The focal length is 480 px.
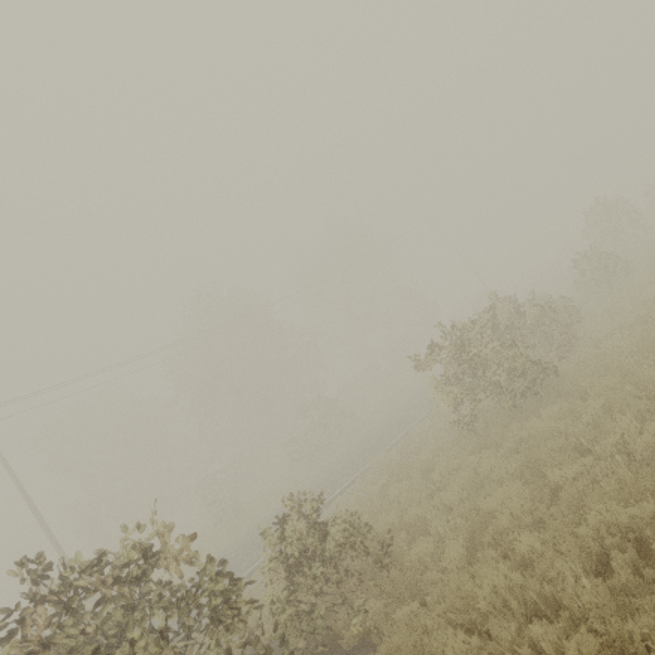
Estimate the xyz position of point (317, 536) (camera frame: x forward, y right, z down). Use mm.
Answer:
(8089, -127, 3514)

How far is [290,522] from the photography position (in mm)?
8170

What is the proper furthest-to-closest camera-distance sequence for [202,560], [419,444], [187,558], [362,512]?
[202,560], [419,444], [362,512], [187,558]

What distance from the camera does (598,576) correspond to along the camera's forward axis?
527 centimetres

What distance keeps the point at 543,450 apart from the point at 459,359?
457 cm

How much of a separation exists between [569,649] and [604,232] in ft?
90.7

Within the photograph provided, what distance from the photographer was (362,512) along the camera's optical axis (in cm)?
1336

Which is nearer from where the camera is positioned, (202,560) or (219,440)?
(202,560)

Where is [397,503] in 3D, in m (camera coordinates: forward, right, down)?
(11.91, 1.79, 4.44)

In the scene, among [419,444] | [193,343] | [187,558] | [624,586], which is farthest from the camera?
[193,343]

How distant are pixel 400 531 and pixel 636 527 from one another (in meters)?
5.31

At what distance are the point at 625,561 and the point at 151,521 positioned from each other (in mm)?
5634

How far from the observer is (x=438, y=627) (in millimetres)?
6096

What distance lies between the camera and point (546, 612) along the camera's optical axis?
512 cm

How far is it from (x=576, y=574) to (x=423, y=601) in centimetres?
271

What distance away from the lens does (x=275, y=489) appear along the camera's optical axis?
96.5 ft

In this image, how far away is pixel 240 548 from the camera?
18.9 metres

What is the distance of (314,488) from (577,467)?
1476 centimetres

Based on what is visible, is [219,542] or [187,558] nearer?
[187,558]

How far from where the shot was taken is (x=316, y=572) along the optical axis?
25.2ft

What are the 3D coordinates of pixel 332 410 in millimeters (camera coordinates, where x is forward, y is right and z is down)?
(30485, 462, 5316)

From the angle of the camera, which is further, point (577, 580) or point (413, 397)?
point (413, 397)
